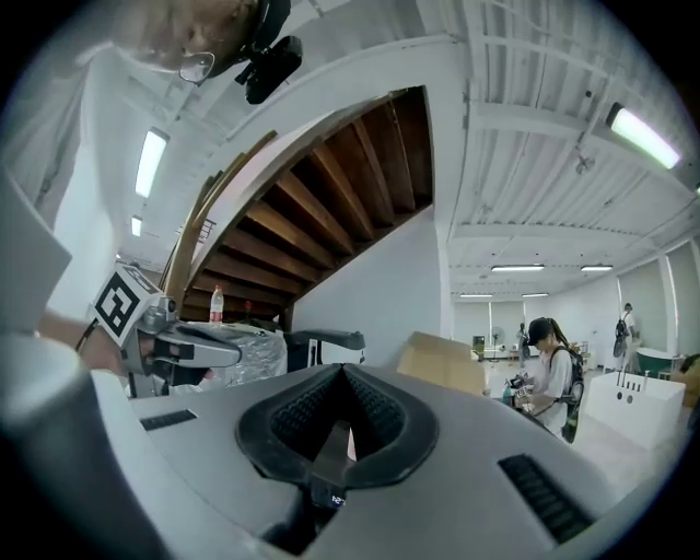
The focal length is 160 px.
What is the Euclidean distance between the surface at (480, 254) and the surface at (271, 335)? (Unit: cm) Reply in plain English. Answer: The actual distance between the surface at (480, 254) and the surface at (271, 335) is close to 373.9cm.
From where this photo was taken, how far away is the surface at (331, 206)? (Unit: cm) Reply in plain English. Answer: The surface at (331, 206) is at a depth of 126.7cm.
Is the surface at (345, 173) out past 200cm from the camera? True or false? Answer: False.
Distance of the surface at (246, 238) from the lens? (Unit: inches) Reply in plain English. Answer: The surface at (246, 238) is at a depth of 43.4in.
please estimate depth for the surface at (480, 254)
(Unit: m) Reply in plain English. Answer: From the viewpoint of this photo, the surface at (480, 254) is 2.789m away.
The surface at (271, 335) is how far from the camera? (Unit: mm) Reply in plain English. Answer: The surface at (271, 335) sits 821mm from the camera.
